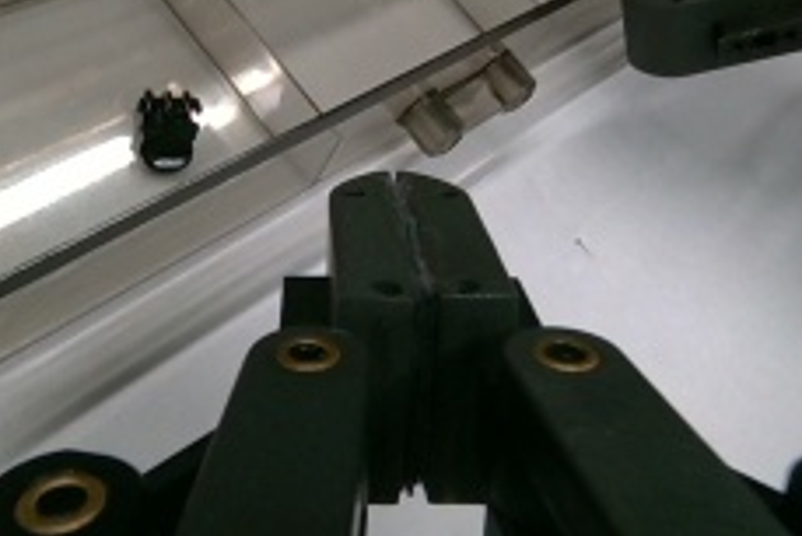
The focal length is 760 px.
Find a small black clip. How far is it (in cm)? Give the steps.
Position in the image: (166, 145)
Edge pixels: (169, 92), (169, 169)
Span in the image = 169 - 92 = 77 px
Real span ≈ 1.5 cm
Distance = focal length * real span / span in the image = 760 * 1.5 / 77 = 14.8 cm
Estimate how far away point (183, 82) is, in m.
0.162
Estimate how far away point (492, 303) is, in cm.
7.6
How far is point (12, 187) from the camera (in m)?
0.138
